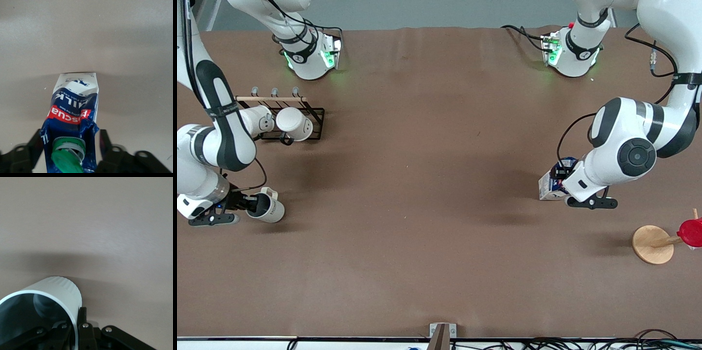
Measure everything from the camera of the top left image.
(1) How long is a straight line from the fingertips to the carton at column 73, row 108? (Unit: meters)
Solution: 0.039 meters
